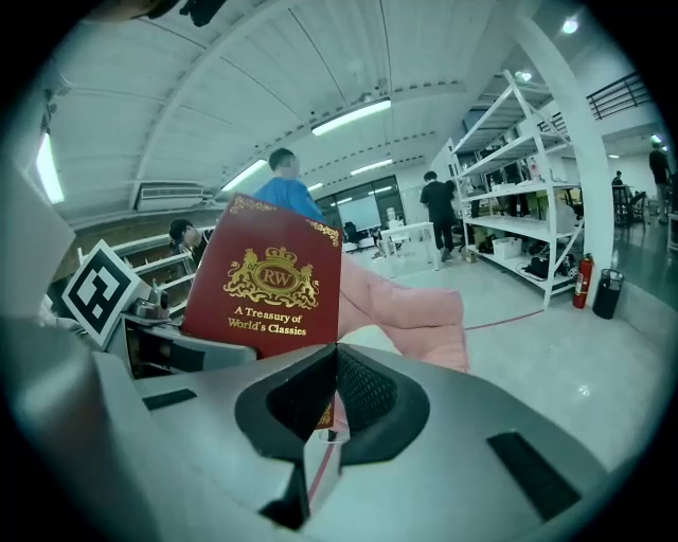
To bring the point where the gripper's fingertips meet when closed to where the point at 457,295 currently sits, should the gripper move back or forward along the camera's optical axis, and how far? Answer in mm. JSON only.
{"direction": "forward", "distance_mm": 482}

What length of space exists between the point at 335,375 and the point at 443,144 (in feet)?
19.320

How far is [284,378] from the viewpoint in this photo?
6.2cm

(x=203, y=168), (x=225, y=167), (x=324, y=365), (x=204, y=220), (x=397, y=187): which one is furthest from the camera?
(x=397, y=187)

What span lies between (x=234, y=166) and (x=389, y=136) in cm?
349.0

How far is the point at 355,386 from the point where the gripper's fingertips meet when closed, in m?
0.034

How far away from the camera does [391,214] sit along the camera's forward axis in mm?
4999

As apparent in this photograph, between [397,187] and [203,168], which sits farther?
[397,187]

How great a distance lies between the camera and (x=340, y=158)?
3769 mm

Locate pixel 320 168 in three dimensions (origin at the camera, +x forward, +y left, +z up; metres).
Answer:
(4.106, 0.557, 2.849)

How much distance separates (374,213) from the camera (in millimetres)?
5179

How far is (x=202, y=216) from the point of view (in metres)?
3.234

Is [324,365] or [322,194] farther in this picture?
[322,194]

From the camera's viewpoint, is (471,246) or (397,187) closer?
(471,246)

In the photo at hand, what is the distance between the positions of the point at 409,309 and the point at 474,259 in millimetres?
2376

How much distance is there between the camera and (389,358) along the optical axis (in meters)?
0.081

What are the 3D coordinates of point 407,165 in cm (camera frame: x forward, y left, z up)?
(472.0, -231.5, 355.8)

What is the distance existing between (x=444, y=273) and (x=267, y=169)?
4293 mm

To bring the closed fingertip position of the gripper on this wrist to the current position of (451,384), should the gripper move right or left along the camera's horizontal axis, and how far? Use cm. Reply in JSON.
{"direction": "right", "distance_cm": 5.4}

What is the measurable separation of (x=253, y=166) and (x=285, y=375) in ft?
11.064

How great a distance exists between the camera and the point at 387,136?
117.75 inches

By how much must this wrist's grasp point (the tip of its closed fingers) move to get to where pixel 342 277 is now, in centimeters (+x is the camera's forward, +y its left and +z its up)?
(67.8, -2.0, 0.8)

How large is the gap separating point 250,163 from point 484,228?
4478mm

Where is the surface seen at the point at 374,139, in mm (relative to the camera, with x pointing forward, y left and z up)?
(3072, -797, 3008)

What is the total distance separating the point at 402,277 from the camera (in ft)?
8.340

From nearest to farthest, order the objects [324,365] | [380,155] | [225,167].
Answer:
[324,365] < [225,167] < [380,155]

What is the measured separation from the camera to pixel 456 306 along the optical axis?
579 mm
